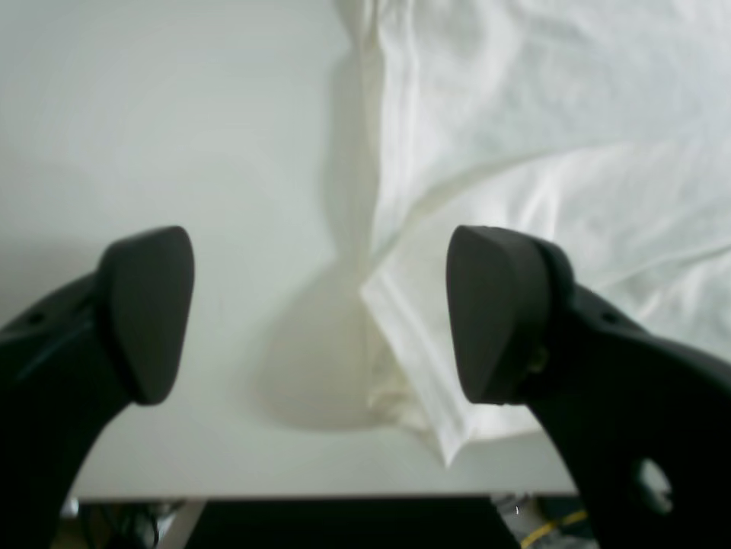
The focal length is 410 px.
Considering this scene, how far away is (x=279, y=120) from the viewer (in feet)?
0.713

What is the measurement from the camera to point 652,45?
0.740 feet

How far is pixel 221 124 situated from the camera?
21.6 centimetres

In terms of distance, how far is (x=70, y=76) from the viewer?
0.213 metres

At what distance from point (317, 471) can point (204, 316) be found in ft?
0.347

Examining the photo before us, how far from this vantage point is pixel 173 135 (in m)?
0.216

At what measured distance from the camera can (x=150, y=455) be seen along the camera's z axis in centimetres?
22.2

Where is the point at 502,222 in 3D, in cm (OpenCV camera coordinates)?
(7.1, -2.7, 22.3)

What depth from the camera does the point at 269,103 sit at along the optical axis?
0.217 meters

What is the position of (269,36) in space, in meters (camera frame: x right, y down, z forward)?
(-0.051, -0.126, 0.216)

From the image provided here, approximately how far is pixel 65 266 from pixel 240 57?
0.149 m

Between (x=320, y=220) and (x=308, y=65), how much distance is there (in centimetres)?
8.1

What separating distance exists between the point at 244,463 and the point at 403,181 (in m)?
0.177

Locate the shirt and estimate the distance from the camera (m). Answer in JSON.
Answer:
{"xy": [429, 381], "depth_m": 0.225}

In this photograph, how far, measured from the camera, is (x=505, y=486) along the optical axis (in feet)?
0.761
